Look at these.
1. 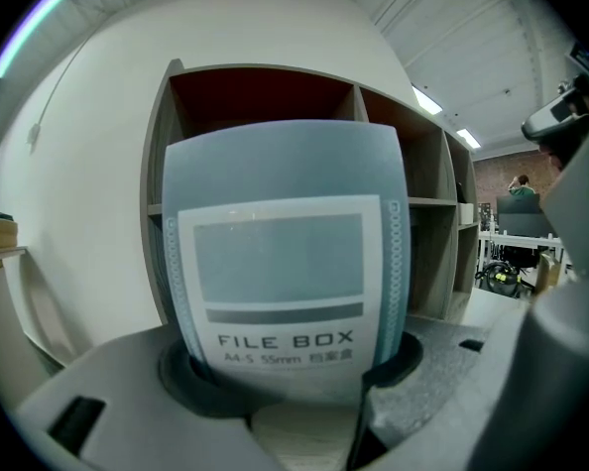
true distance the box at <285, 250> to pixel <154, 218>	195mm.
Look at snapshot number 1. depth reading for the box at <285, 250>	42mm.
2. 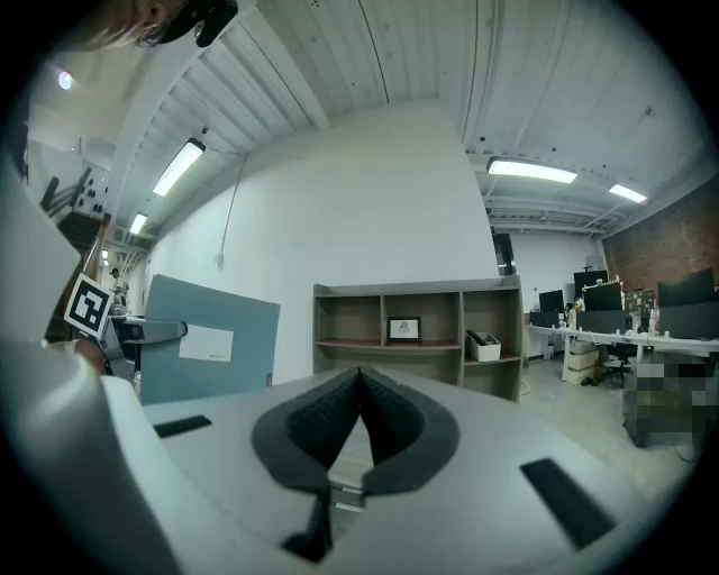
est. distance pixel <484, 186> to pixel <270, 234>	2526mm.
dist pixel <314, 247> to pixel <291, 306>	363mm.
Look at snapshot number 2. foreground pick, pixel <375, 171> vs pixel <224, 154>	Pixel <375, 171>.
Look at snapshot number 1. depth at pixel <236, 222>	41mm.
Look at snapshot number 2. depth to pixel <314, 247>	949mm.
